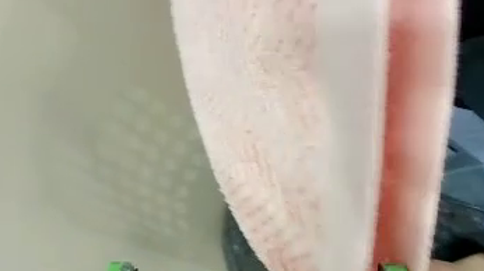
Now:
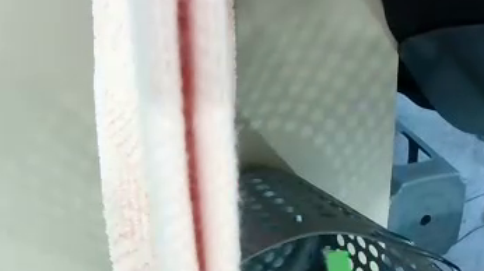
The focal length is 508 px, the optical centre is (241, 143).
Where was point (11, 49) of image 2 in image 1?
[85, 46]
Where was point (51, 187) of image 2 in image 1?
[121, 176]
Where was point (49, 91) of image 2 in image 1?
[121, 85]
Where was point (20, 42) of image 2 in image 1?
[93, 40]
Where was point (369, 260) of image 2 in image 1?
hidden
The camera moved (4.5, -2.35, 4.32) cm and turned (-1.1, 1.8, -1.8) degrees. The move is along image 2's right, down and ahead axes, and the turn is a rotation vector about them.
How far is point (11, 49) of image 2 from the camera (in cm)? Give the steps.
Match in image 1: (85, 46)
Lens distortion: too large to triangulate
Estimated depth ≈ 43.0 cm
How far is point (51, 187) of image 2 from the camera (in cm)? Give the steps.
Match in image 1: (121, 176)
Lens distortion: too large to triangulate
Estimated depth ≈ 48.3 cm
